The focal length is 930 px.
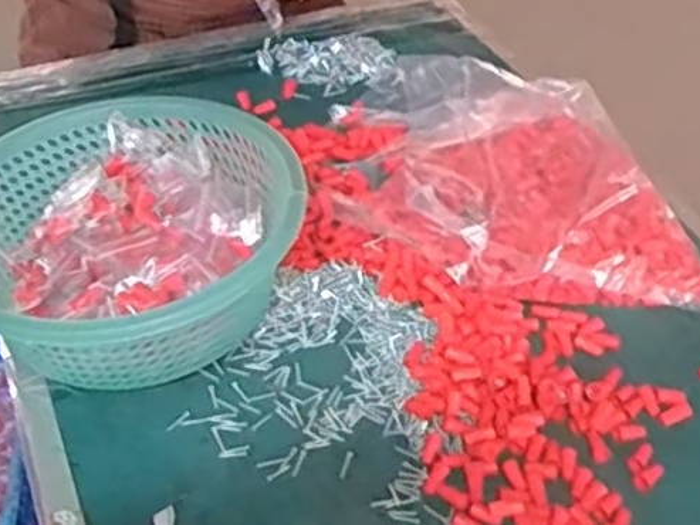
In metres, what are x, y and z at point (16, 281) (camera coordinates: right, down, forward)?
(-0.269, 0.015, 0.742)

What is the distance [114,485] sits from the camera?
627mm

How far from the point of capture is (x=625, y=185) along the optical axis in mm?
818

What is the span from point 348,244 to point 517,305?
0.160 metres

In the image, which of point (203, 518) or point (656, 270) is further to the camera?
point (656, 270)

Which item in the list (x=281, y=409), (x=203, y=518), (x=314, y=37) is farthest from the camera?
(x=314, y=37)

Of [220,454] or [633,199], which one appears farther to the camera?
[633,199]

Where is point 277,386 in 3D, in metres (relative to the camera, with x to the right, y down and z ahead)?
(-0.055, 0.094, 0.699)

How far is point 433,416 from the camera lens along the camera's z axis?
0.670m

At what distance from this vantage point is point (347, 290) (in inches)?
30.12

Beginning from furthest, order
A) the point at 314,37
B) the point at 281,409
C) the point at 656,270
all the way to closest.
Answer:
the point at 314,37 → the point at 656,270 → the point at 281,409

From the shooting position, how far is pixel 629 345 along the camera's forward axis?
0.740 m

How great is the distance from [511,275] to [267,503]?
0.269 meters

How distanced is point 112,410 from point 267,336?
0.134 metres

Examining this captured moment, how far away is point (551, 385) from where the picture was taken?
68.6cm

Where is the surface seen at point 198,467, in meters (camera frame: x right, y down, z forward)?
(-0.106, 0.143, 0.644)

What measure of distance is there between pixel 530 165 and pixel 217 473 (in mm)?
425

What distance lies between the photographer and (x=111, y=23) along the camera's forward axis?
3.934 feet

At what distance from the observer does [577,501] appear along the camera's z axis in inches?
24.35

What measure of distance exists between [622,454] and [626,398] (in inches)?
1.95

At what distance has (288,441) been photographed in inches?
26.03

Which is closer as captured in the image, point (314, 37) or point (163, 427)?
point (163, 427)

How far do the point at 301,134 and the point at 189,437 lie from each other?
14.56 inches
